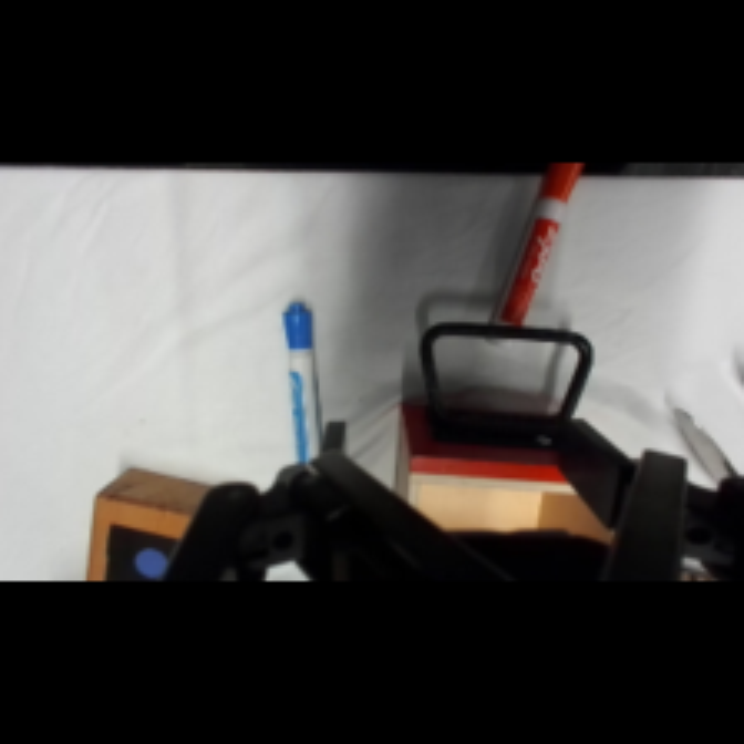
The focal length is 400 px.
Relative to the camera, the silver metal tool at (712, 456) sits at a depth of 0.286 m.
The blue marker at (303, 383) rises 0.016 m from the table.
